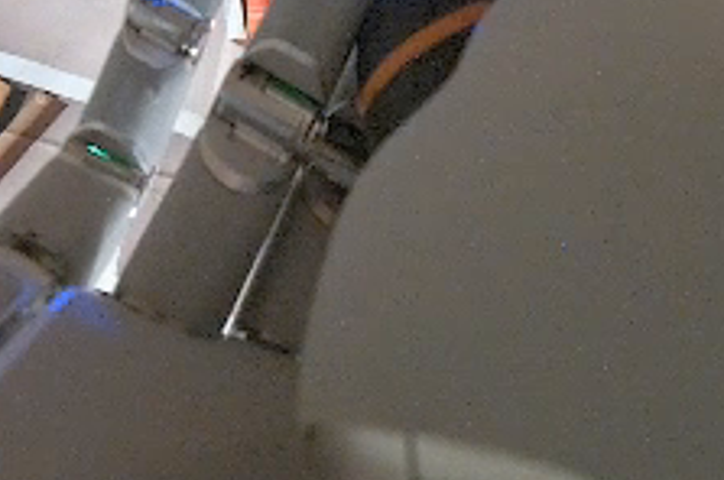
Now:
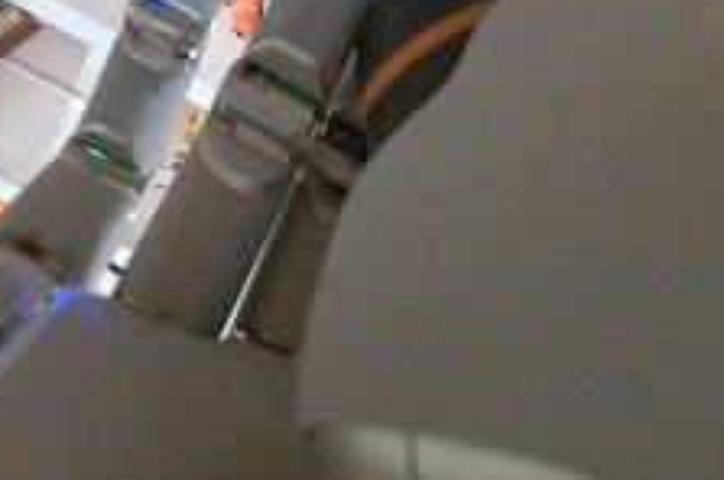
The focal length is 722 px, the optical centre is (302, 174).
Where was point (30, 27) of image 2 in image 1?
[57, 107]
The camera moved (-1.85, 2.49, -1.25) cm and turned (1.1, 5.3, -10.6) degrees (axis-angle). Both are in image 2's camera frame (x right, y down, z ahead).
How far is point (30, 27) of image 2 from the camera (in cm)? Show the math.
Match in image 1: (57, 107)
Lens distortion: small, but non-square pixels can throw off triangulation
Estimated depth ≈ 50.6 cm
